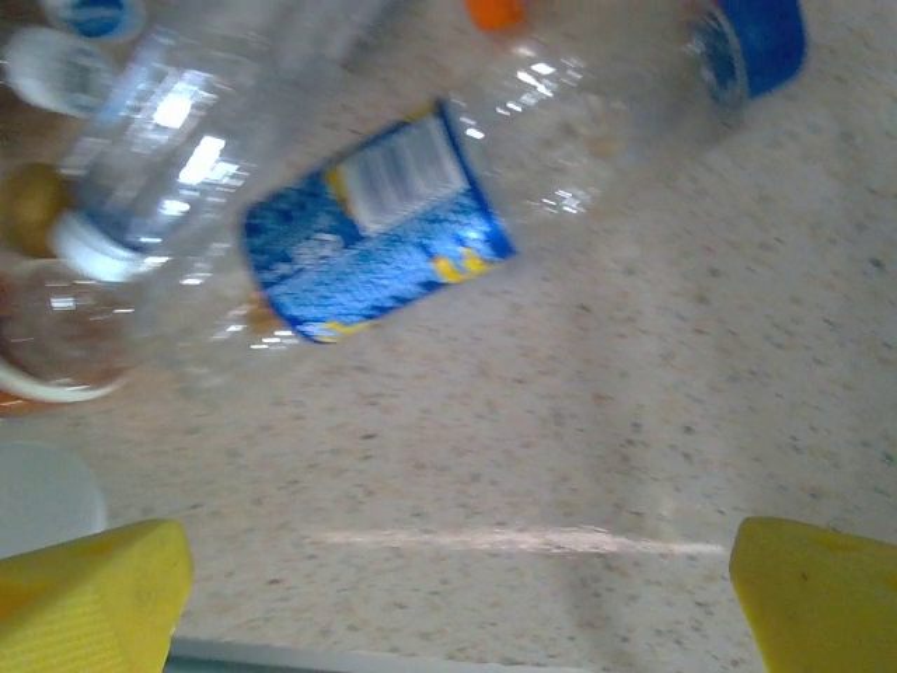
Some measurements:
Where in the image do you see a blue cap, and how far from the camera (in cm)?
column 757, row 41, 14.8 centimeters
